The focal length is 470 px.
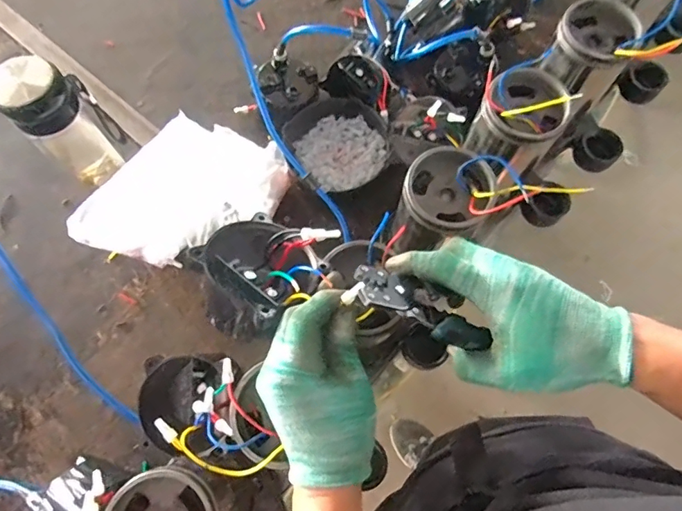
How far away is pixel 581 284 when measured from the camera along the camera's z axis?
4.652 ft

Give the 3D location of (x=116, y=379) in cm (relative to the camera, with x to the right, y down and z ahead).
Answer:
(-27.0, 15.0, 56.2)

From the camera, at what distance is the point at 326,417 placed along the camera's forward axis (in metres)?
0.315

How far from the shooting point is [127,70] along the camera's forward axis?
2.388ft

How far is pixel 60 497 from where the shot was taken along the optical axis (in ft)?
1.424

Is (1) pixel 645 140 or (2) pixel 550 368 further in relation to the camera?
(1) pixel 645 140

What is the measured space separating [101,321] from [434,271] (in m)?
0.457

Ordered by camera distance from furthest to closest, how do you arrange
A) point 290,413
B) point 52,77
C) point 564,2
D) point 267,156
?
point 564,2 > point 267,156 > point 52,77 > point 290,413

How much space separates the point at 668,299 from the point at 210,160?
148.0 cm

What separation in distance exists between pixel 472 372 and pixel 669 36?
2.216 ft

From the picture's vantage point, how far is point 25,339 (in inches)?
22.84

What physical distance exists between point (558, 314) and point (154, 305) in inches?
18.96

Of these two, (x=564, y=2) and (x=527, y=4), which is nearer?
(x=527, y=4)

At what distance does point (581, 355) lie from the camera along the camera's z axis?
318 mm

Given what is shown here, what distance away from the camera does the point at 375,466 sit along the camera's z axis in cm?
50.5

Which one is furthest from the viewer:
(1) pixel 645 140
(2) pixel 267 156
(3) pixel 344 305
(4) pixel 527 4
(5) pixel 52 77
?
(1) pixel 645 140

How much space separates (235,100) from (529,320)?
1.829 ft

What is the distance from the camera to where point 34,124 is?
1.573 feet

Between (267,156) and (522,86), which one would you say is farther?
(267,156)

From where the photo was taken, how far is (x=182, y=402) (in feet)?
1.601

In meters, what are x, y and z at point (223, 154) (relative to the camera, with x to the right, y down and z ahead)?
(-0.159, -0.137, 0.631)

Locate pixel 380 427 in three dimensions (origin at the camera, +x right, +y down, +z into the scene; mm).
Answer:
(109, 478, 1293)

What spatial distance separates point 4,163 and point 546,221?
74.7 centimetres
